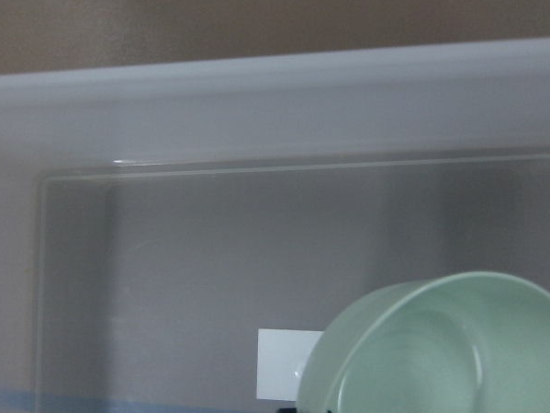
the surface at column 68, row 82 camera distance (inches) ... 5
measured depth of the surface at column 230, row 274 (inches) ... 9
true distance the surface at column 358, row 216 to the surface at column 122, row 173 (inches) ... 5
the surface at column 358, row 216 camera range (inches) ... 9
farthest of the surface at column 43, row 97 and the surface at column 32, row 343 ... surface at column 32, row 343
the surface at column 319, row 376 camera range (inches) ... 7
